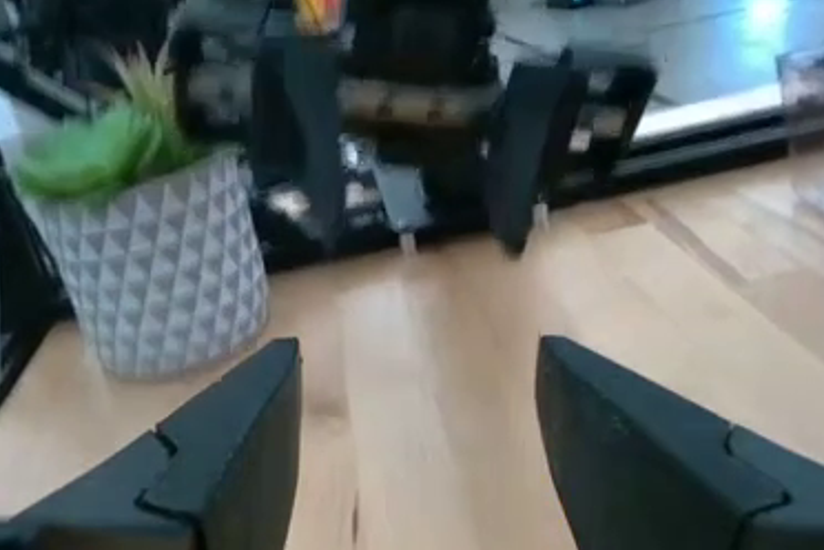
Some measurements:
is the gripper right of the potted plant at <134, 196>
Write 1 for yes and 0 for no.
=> 1
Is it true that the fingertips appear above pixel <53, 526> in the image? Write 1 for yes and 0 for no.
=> 1
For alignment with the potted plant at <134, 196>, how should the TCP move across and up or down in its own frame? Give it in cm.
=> left 14.3 centimeters, down 6.6 centimeters
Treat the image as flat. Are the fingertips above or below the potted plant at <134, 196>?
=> below
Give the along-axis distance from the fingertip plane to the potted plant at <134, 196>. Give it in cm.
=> approximately 30.7 centimeters
